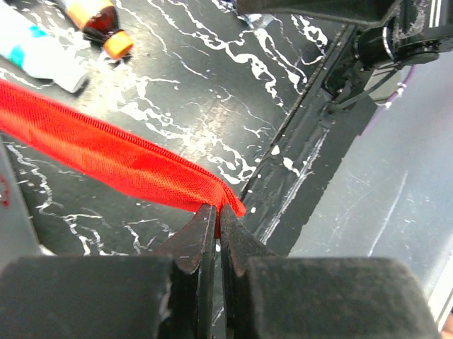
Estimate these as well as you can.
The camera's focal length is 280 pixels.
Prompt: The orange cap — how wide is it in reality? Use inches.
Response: 1.1 inches

